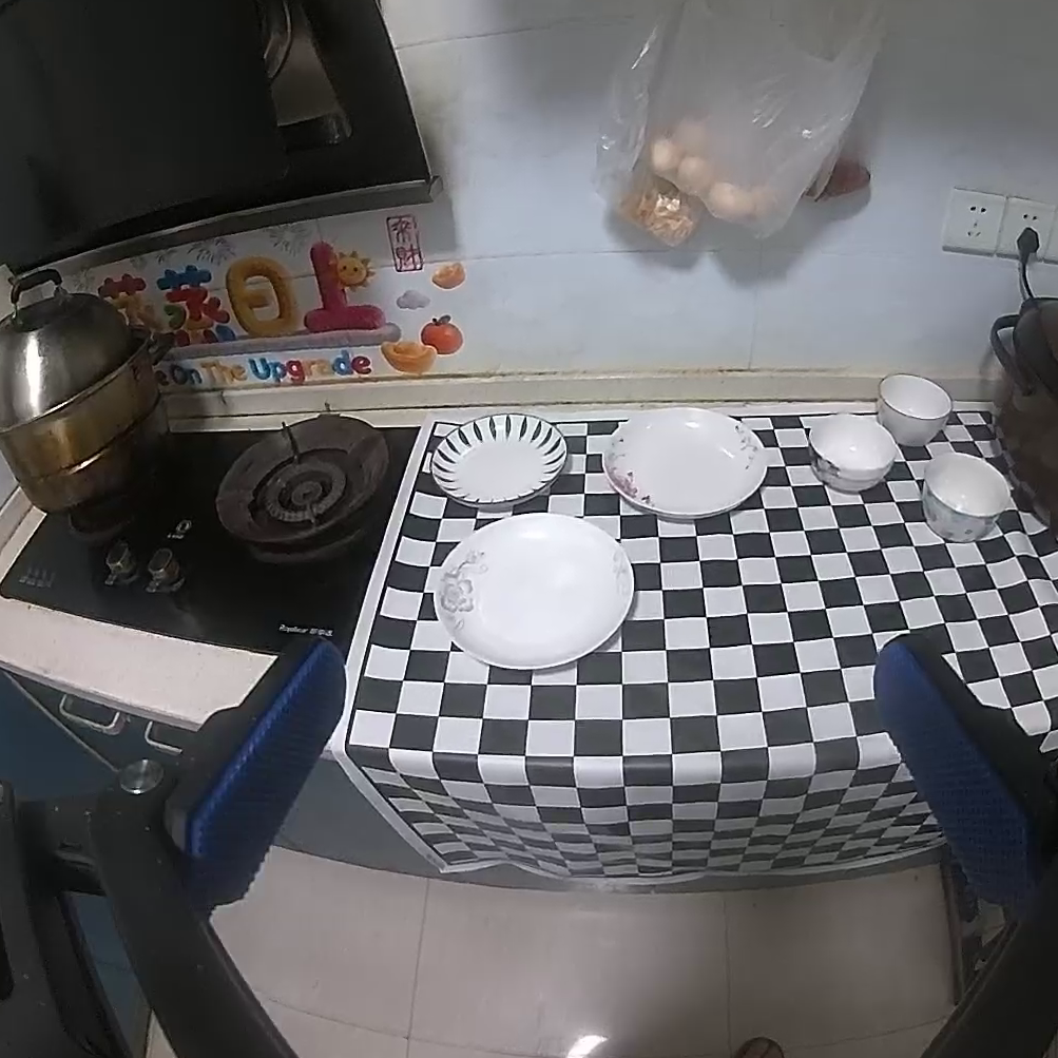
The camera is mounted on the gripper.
Would swinging the camera left bring the socket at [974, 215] closer to the middle of the image? Answer in JSON. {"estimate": "no"}
Suppose the image is mirrored so that its top and bottom trade places. Is the socket then on the left or right side? Answer in JSON. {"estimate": "right"}
